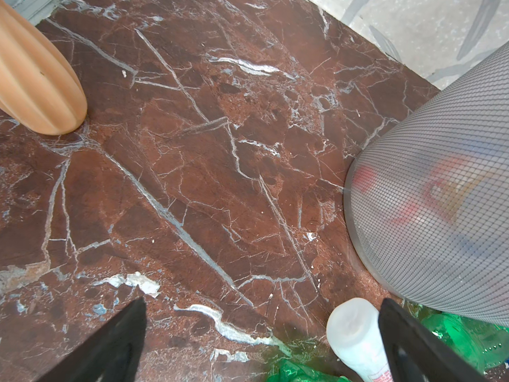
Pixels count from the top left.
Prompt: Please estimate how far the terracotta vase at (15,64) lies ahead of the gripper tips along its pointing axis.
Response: It's 11.2 cm.

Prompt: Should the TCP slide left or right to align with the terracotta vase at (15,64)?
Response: Confirmed: left.

